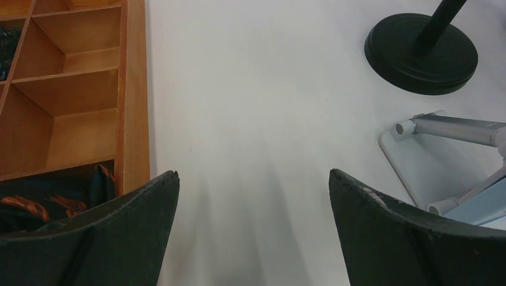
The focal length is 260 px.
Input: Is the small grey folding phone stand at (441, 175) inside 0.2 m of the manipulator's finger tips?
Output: yes
